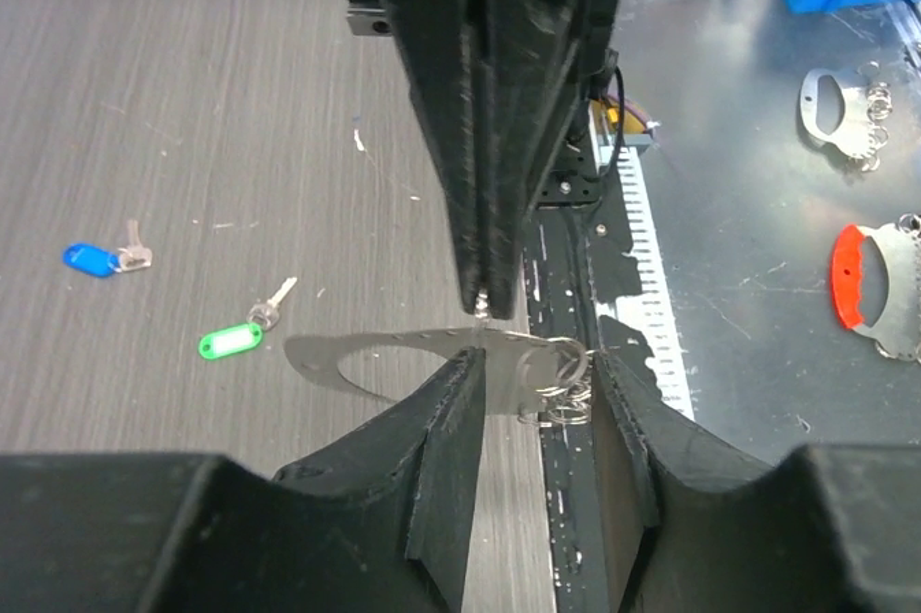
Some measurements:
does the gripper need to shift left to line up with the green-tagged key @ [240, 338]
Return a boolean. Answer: true
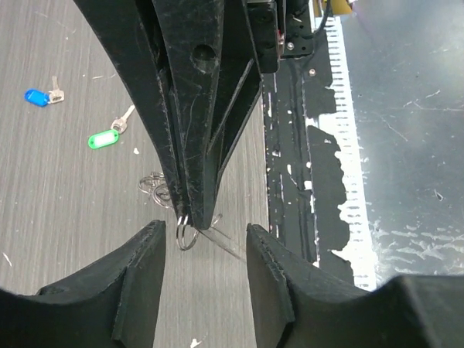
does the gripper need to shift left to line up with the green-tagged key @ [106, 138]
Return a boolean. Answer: true
